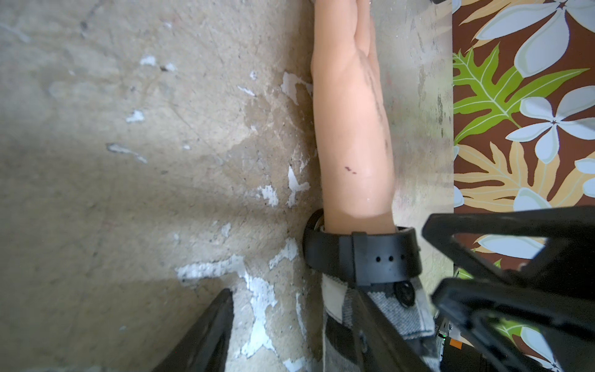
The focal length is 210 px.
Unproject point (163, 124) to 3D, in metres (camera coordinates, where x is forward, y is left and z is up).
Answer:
(0.080, 0.051, 0.021)

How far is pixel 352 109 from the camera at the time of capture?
109 mm

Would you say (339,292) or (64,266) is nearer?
(64,266)

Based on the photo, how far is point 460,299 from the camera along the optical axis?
84 millimetres

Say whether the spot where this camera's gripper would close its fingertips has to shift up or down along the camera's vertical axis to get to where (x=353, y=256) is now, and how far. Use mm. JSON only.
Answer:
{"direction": "up", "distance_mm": 18}

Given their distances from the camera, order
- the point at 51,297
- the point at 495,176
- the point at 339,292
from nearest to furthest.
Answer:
the point at 51,297 < the point at 339,292 < the point at 495,176

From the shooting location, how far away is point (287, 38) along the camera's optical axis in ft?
0.409

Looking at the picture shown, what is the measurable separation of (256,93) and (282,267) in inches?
3.65

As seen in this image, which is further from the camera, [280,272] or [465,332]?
[280,272]

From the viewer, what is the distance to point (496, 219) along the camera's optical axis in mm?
110

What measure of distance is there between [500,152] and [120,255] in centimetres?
74.9

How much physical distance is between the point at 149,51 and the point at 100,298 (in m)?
0.082

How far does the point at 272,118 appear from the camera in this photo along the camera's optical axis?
0.117 meters

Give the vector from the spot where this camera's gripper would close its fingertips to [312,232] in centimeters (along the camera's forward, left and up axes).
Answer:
(2.6, -1.0, 2.3)

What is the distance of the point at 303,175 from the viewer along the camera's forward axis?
13.6cm

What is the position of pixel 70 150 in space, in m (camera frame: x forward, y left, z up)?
(0.063, 0.068, 0.009)

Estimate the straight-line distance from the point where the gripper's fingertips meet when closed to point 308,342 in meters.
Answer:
0.068

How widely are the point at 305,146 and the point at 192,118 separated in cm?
7.0

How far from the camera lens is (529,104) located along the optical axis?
1.614 feet

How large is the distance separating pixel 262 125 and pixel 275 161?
19 millimetres

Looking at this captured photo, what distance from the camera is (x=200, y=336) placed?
0.219 ft

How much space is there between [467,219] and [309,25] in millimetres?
148

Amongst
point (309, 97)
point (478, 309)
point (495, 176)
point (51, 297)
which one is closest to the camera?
point (51, 297)

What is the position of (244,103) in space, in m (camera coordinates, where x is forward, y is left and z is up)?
(0.104, 0.026, 0.038)

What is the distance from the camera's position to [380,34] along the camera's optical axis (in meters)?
0.219

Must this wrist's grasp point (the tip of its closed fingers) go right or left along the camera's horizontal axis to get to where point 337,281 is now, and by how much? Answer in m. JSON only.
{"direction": "right", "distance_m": 0.022}

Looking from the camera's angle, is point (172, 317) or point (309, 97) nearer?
point (172, 317)
